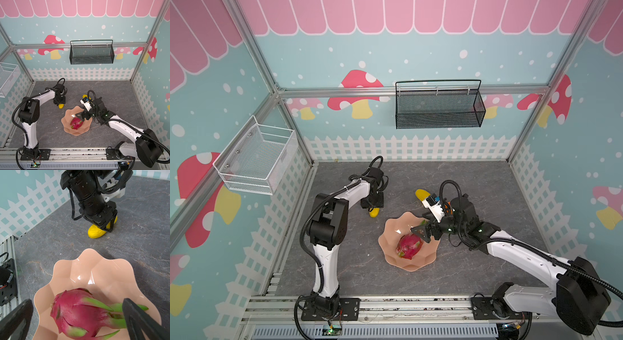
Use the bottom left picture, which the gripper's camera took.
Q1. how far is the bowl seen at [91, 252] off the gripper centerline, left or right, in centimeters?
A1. Maybe 3.9 centimeters to the right.

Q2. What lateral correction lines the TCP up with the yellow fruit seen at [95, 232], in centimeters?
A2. Just about 6.8 centimeters to the right.

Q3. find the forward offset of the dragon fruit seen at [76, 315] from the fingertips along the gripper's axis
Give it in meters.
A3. Looks like 0.041 meters.

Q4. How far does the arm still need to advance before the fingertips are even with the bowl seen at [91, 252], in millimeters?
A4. 168 millimeters more.

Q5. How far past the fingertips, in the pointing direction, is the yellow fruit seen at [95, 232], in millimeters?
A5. Roughly 270 millimeters ahead of the tips.

